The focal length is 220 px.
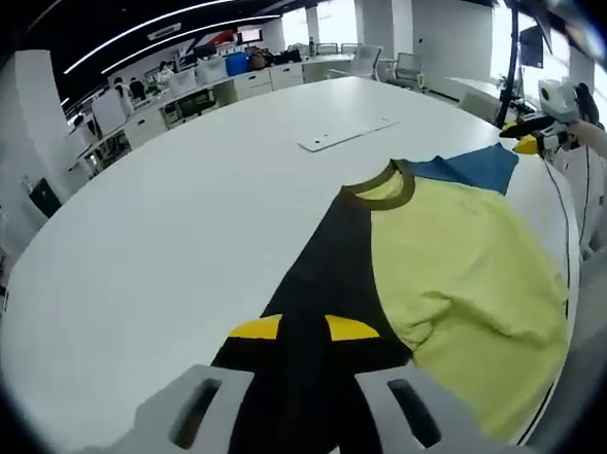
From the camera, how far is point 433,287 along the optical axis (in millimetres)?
173

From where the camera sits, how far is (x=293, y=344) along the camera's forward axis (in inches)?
6.81

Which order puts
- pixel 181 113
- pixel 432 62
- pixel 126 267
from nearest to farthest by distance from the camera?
pixel 126 267 < pixel 181 113 < pixel 432 62

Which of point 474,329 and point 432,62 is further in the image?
point 432,62

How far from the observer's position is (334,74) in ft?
5.99

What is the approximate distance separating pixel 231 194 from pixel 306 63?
8.023 feet

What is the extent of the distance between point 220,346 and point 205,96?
3214mm

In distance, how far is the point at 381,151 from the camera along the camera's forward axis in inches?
15.22

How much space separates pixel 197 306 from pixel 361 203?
239 millimetres

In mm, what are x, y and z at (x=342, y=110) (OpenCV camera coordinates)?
(114, -339, 564)

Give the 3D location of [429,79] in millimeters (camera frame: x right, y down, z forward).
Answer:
(2750, -3201, 3343)

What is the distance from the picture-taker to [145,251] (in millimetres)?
270

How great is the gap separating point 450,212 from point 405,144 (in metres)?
0.21

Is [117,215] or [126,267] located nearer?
[126,267]

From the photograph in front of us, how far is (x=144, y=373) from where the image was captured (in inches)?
5.88

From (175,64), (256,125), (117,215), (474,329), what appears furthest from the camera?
(175,64)

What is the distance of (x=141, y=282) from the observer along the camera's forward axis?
0.763 ft

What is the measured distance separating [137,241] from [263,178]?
0.25 m

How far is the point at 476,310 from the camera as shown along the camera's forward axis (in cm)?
15.0

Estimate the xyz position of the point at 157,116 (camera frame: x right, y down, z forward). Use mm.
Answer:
(-1366, -1024, 1499)

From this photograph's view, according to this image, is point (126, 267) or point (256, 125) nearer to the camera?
point (126, 267)

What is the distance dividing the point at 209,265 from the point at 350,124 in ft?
1.47

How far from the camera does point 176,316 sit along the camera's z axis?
200 mm
